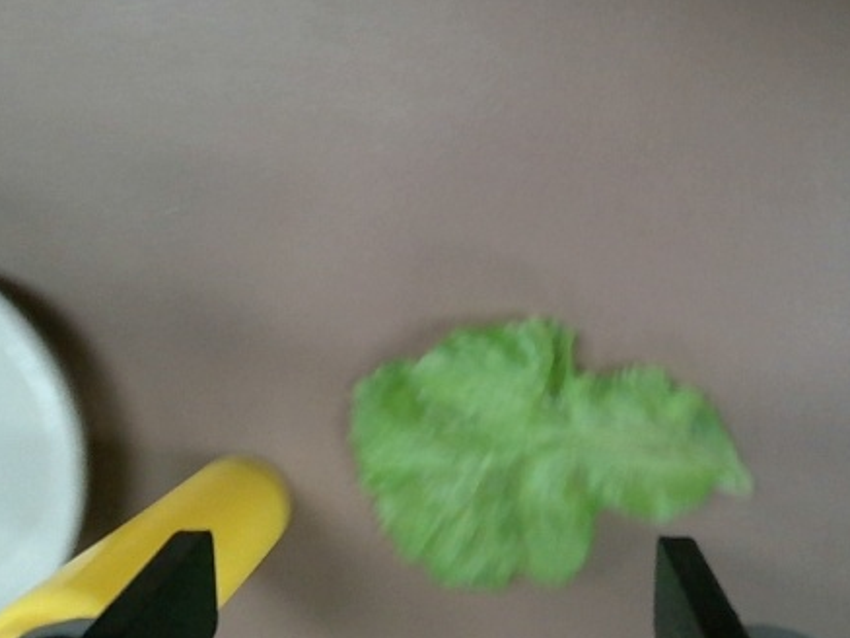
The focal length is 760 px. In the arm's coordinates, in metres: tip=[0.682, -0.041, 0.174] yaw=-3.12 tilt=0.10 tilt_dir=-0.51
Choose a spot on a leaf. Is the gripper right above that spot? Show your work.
Leaf: pixel (493, 450)
Where the gripper would land: (493, 398)
Offset right in the picture ≈ -0.001 m
Offset up in the picture ≈ -0.024 m
Picture right, in the arm's axes = (cos(yaw), sin(yaw)) = (cos(-3.12), sin(-3.12)) = (-1.000, -0.022)
Picture up, in the arm's axes = (-sin(yaw), cos(yaw)) = (0.022, -1.000)
Move = offset right × picture right + offset up × picture up = -0.001 × (-1.000, -0.022) + (-0.024) × (0.022, -1.000) = (0.000, 0.024) m
Target = tip + move = (0.682, -0.041) + (0.000, 0.024) = (0.682, -0.017) m
Length of the move = √(0.000² + 0.024²) = 0.024 m
Lined up (within 0.02 m)? 0.024 ≥ 0.02, so no
